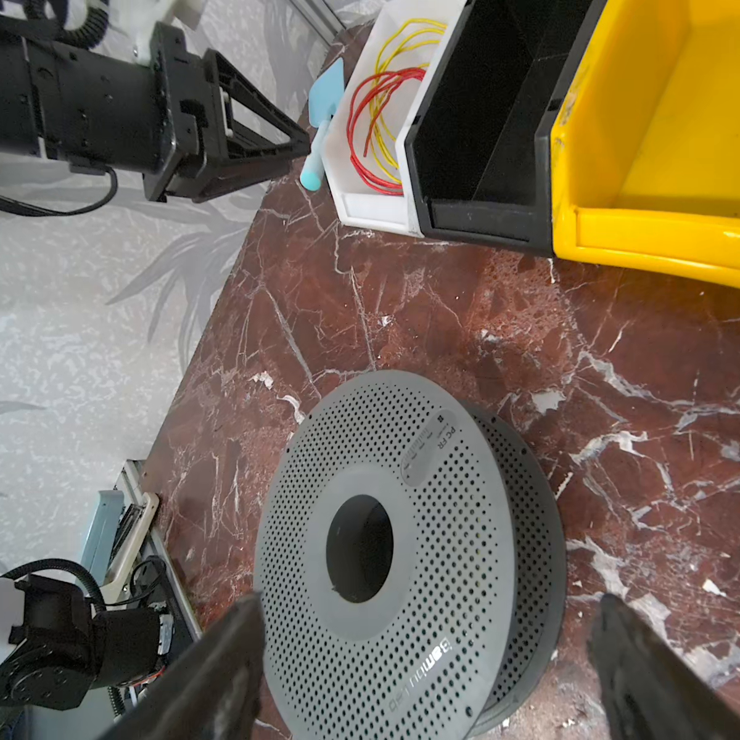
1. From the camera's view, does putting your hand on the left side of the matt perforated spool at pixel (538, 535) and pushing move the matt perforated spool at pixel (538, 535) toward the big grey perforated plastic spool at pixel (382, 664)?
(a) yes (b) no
b
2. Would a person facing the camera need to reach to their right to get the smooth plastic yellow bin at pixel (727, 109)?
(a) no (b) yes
a
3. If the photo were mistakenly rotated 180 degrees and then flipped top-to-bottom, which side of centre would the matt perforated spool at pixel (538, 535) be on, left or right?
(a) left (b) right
a
